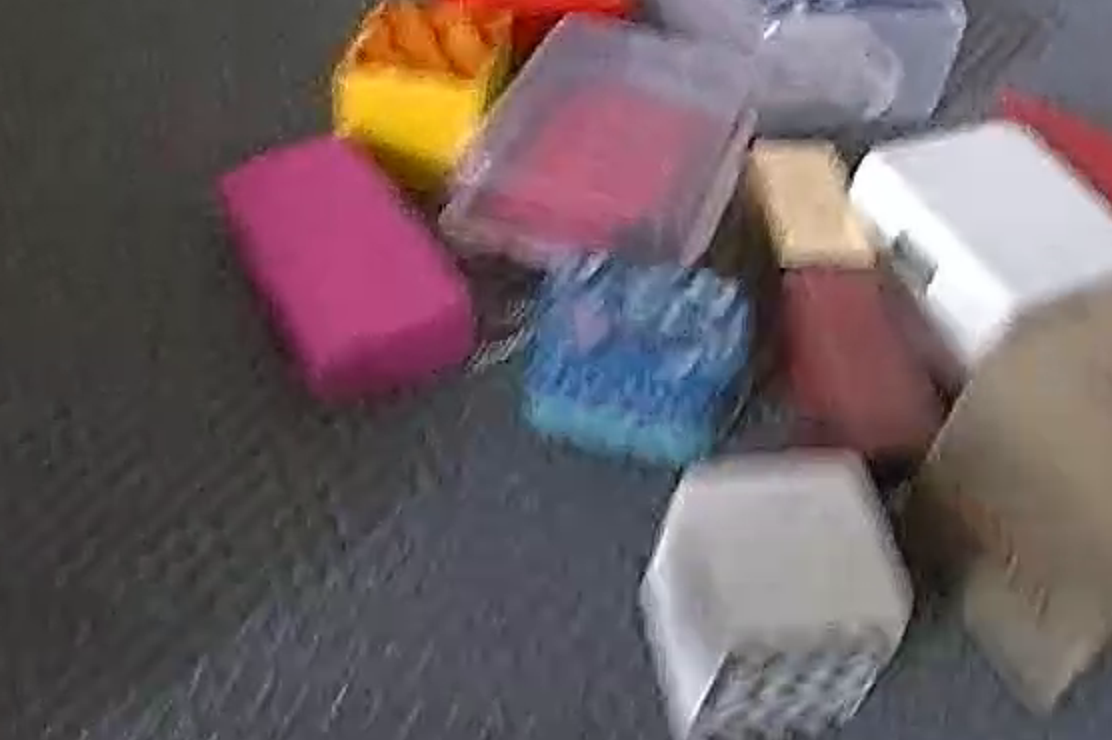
Operator: Turning the picture 90 degrees clockwise into portrait, which half would hold the small white box located at 985,217, the bottom or top?
Robot: Bottom
Operator: Would a gripper nudging the magenta box located at 363,299 straight to the image's closest side edge push it left or right?
Robot: Left
Operator: If you guide a person facing the camera toward the beige box located at 1085,461 by clock directions, with 12 straight ahead, is it closer to 3 o'clock or 9 o'clock?
Robot: 9 o'clock
Operator: Would the centre of the photo get closer to the small white box located at 985,217 if the small white box located at 985,217 were nudged slightly rightward?
Robot: No
Operator: To move the magenta box located at 363,299 farther from the frame's centre, would a right or left pan of the camera help?
Robot: Right
